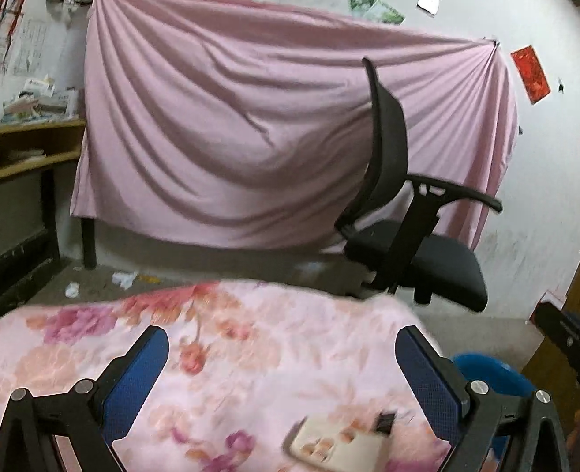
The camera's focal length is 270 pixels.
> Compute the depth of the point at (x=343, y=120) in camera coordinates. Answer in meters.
About 0.937 meters from the camera.
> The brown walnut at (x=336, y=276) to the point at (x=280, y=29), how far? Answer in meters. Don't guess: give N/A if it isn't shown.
N/A
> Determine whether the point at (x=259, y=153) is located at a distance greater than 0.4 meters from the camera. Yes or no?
yes
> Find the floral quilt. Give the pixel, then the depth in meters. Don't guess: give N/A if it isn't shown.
(x=256, y=351), 0.249 meters
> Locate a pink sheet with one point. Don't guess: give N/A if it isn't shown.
(x=278, y=138)
